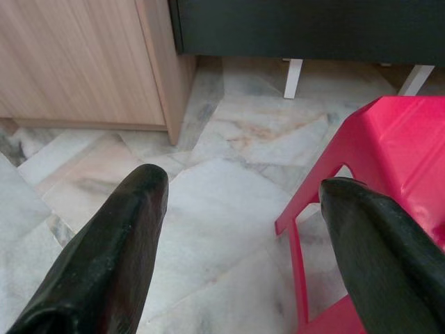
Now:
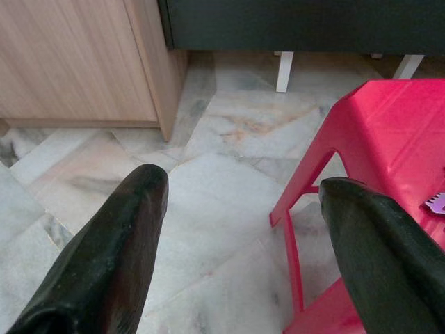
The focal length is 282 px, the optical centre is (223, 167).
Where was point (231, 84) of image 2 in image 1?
[239, 89]
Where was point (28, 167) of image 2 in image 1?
[35, 167]
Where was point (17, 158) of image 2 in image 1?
[24, 158]
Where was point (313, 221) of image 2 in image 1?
[318, 230]
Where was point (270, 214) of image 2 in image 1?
[276, 222]
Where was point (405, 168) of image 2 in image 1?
[418, 189]
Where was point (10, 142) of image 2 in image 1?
[19, 141]
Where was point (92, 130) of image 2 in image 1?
[99, 132]
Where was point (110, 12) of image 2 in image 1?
[123, 18]
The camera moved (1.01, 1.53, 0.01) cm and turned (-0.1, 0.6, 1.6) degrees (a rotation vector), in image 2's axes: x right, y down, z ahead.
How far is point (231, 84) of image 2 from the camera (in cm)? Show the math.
Same point in image 1: (239, 89)
Lens distortion: small
Without the rotation = (239, 89) rotated by (0.1, -0.6, -1.6) degrees = (234, 88)
Disparity in y = 88 - 84 = 4 px, too small to triangulate
Depth ≈ 107.5 cm
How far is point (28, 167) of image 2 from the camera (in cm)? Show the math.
Same point in image 1: (35, 167)
Lens distortion: small
Without the rotation = (35, 167) rotated by (0.1, -0.6, -1.6) degrees = (31, 172)
Disparity in y = 172 - 167 = 5 px, too small to triangulate
Depth ≈ 85.1 cm
